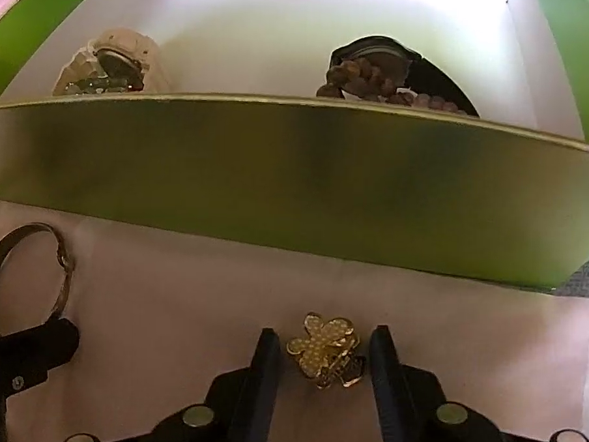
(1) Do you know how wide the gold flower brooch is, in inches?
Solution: 0.9
